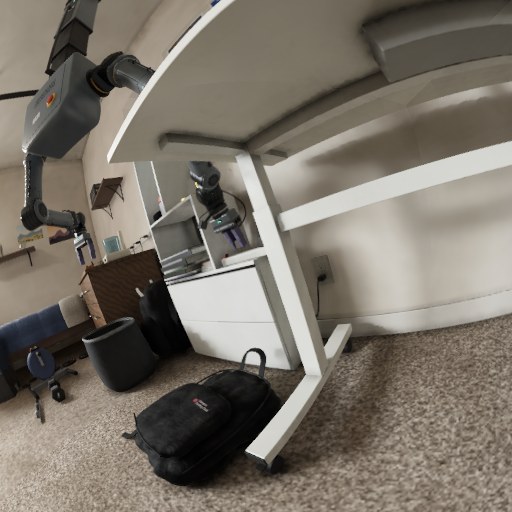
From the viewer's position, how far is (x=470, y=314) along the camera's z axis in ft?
1.616

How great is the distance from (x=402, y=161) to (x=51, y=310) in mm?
2749

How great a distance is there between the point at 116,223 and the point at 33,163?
1.655 metres

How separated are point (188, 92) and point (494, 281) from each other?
0.952 metres

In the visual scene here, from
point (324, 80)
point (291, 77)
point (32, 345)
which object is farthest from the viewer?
point (32, 345)

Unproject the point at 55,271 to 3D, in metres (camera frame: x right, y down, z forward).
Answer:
(-2.785, 0.215, 2.204)

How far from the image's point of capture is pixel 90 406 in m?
0.717

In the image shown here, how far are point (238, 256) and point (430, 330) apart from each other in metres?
0.756

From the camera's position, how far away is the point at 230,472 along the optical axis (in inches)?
14.00

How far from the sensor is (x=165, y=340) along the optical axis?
1116mm

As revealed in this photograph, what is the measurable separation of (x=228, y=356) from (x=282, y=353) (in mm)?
320

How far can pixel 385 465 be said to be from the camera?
9.83 inches

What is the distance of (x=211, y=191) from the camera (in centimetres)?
68.3

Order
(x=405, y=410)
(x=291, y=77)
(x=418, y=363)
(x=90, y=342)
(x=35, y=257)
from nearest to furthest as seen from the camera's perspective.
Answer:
(x=291, y=77) → (x=405, y=410) → (x=418, y=363) → (x=90, y=342) → (x=35, y=257)

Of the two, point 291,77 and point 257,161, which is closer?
point 291,77

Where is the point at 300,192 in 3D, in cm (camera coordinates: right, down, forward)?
(16.5, -23.6, 79.4)

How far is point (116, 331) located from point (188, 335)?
0.386 meters

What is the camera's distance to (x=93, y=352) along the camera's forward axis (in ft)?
2.674

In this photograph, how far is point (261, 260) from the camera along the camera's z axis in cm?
72.0

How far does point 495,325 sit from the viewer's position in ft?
1.306

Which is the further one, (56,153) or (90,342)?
(90,342)

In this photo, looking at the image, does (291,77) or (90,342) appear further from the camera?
(90,342)

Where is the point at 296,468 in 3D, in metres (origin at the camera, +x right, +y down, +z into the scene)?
(0.091, 0.475, 0.331)
